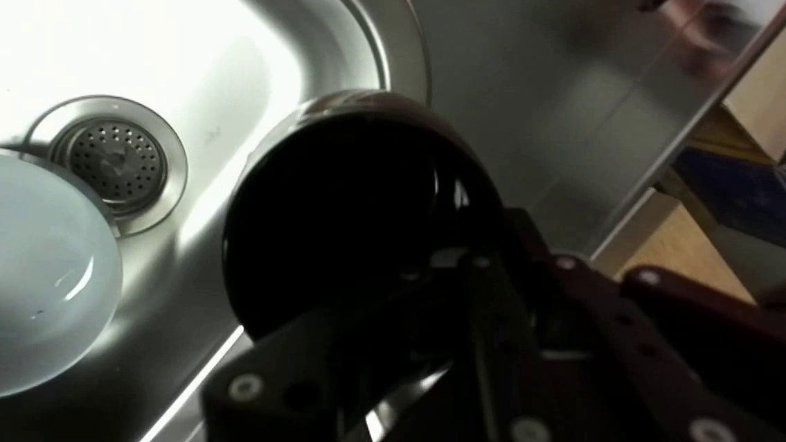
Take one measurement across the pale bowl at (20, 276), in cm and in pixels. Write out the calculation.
Real size ≈ 17.8 cm
Edges: (33, 156), (33, 387)
Size in pixels = 387 - 156 = 231 px
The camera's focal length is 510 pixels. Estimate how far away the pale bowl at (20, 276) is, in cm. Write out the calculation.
Depth = focal length · real size / size in pixels = 510 · 17.8 / 231 = 39.3 cm
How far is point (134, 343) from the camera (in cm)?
45.3
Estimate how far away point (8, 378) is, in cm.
38.6
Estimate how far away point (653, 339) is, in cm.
9.2
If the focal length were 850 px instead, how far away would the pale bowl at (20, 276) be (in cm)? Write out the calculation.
Depth = focal length · real size / size in pixels = 850 · 17.8 / 231 = 65.5 cm
